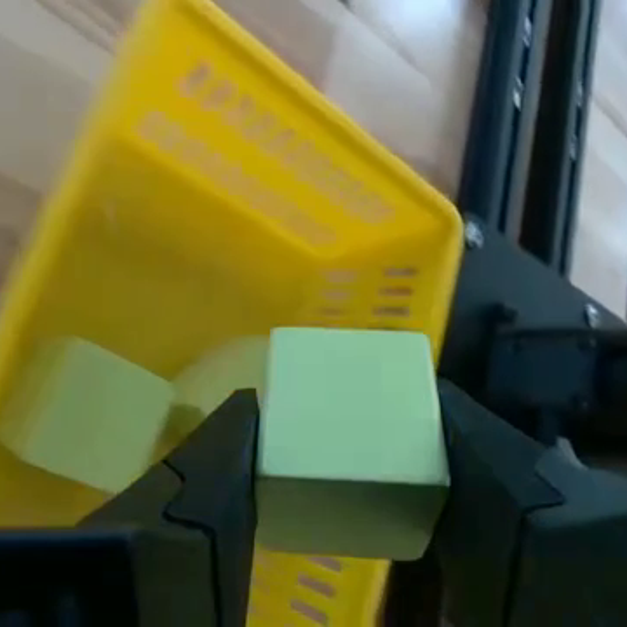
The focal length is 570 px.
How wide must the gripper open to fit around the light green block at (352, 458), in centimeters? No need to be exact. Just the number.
3
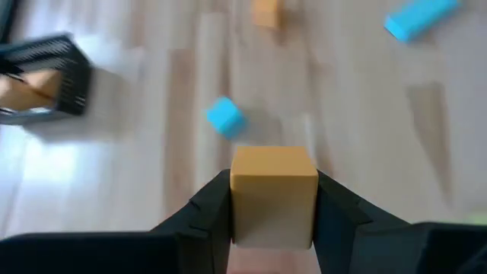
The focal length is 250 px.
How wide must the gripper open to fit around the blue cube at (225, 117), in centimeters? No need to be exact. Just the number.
4
